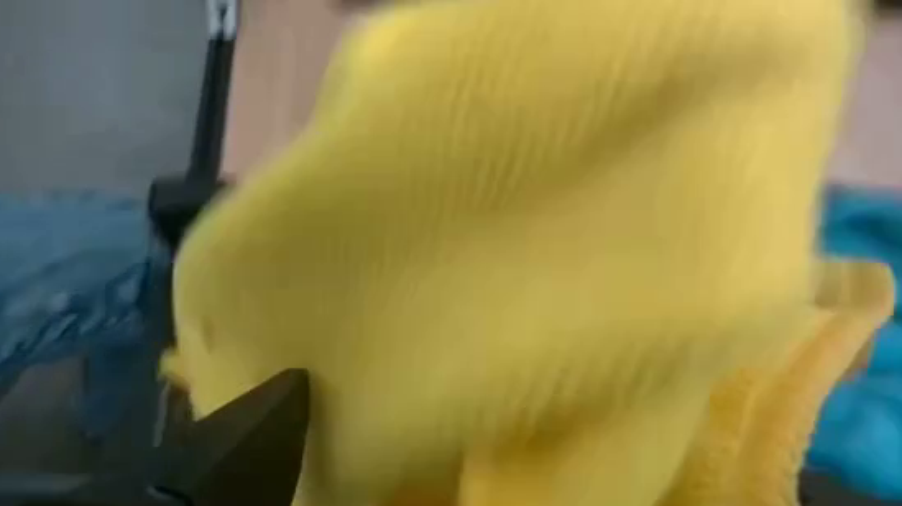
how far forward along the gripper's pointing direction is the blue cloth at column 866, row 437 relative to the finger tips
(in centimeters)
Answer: Approx. 11.1 cm.
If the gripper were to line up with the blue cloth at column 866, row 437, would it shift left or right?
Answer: Right.
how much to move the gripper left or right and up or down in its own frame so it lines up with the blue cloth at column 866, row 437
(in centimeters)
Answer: 20.4 cm to the right / 9.0 cm down.
